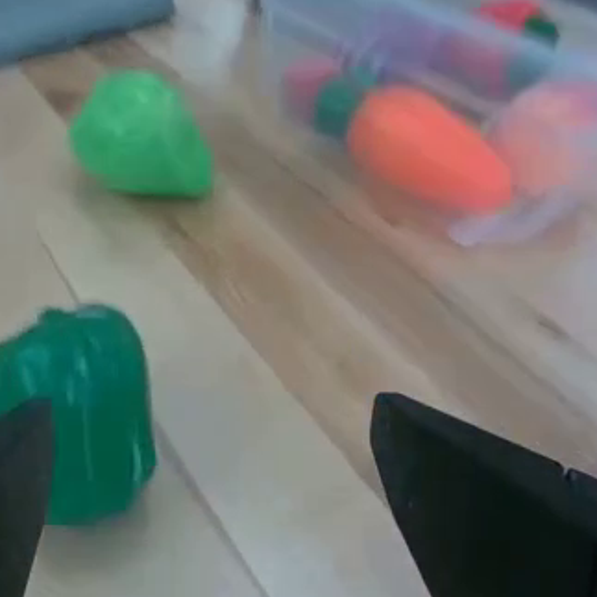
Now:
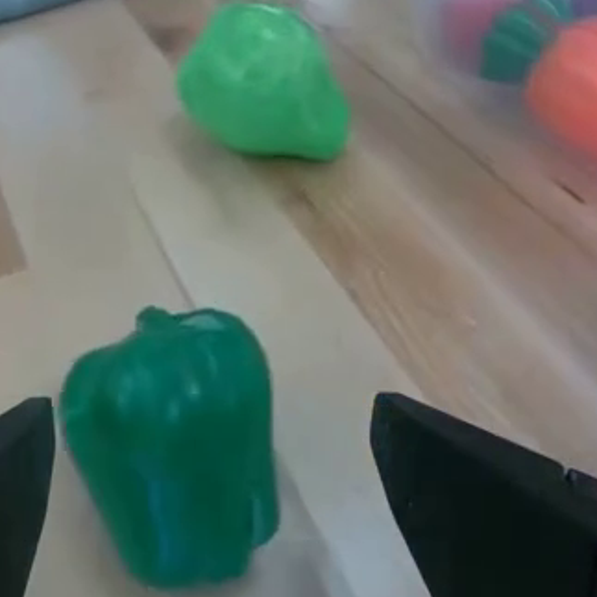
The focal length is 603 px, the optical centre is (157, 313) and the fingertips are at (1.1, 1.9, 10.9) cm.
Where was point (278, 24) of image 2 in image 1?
[150, 90]
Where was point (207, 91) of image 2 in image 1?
[94, 144]
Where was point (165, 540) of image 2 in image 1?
[64, 486]
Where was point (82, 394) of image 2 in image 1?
out of view
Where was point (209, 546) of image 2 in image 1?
[101, 487]
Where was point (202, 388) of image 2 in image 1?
[89, 362]
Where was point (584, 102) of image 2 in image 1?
[390, 149]
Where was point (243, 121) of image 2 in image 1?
[124, 168]
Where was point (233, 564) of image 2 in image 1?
[121, 500]
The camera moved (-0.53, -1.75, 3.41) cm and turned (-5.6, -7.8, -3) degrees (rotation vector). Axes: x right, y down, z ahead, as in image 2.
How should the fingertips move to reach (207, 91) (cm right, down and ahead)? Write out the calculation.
In image 1: (94, 144)
Lens distortion: small
With the camera's turn undone = (94, 144) rotated by (5.6, 7.8, 3) degrees = (186, 78)
Shift in x = 186 − 207 = -21 px
Pixels from centre = 186 − 157 = 29 px
Depth = (focal length × move right − pixels from centre × move ahead) ÷ shift = (603 × (-0.53) − 29 × 3.41) ÷ (-21) = (-319.59 − 98.89) ÷ (-21) = -418.48 ÷ (-21) = 19.9 cm
Right of the camera = (x − centre x) × depth ÷ focal length = (207 − 157) × 19.9 ÷ 603 = 1.7 cm
Down from the camera = (y − centre y) × depth ÷ focal length = (91 − 313) × 19.9 ÷ 603 = -7.3 cm
From the fingertips = (right, down, depth) − fingertips = (1.7, -7.3, 19.9) − (1.1, 1.9, 10.9) = (0.6, -9.2, 9.0) cm
Is that point where the fingertips would close? no
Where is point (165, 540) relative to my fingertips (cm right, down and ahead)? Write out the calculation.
In image 1: (64, 486)
Lens distortion: small
With the camera's turn undone = (64, 486) rotated by (5.6, 7.8, 3) degrees = (141, 419)
Shift in y = 419 − 540 = -121 px
Pixels from centre = 419 − 313 = 106 px
Depth = (focal length × move down − pixels from centre × move ahead) ÷ shift = (603 × (-1.75) − 106 × 3.41) ÷ (-121) = (-1055.25 − 361.46) ÷ (-121) = -1416.71 ÷ (-121) = 11.7 cm
Right of the camera = (x − centre x) × depth ÷ focal length = (165 − 157) × 11.7 ÷ 603 = 0.2 cm
Down from the camera = (y − centre y) × depth ÷ focal length = (540 − 313) × 11.7 ÷ 603 = 4.4 cm
From the fingertips = (right, down, depth) − fingertips = (0.2, 4.4, 11.7) − (1.1, 1.9, 10.9) = (-0.9, 2.5, 0.8) cm
Is that point where the fingertips would close? no
